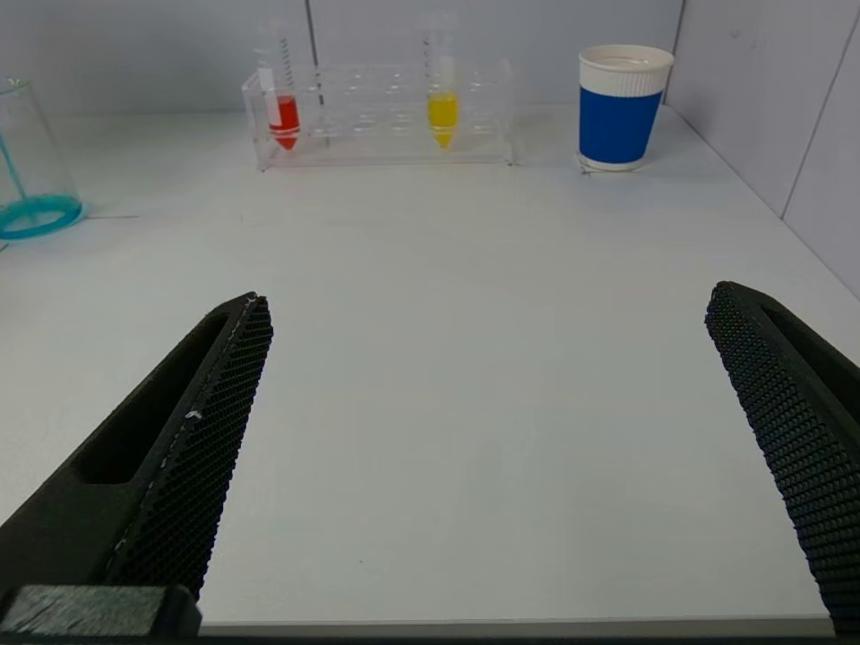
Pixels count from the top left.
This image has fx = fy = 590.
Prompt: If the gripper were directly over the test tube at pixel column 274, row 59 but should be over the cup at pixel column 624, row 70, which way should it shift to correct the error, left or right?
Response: right

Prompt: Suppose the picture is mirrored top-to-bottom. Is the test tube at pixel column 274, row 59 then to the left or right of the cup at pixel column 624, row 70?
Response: left

